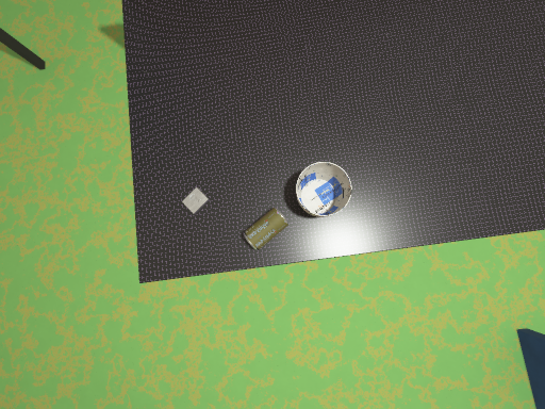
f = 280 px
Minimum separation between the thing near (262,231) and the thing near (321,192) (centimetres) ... 5.4 centimeters
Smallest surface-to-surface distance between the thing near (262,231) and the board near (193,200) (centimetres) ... 15.1 centimeters
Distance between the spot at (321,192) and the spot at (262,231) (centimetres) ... 21.9 centimeters
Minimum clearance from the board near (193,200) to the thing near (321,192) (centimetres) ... 26.7 centimeters
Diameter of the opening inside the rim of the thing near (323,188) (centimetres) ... 13.8 centimeters
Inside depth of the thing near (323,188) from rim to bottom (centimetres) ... 11.7 centimeters
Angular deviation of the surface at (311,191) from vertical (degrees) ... 90°
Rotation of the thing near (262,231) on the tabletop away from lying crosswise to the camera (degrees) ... 40°
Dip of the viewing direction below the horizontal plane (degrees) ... 82°
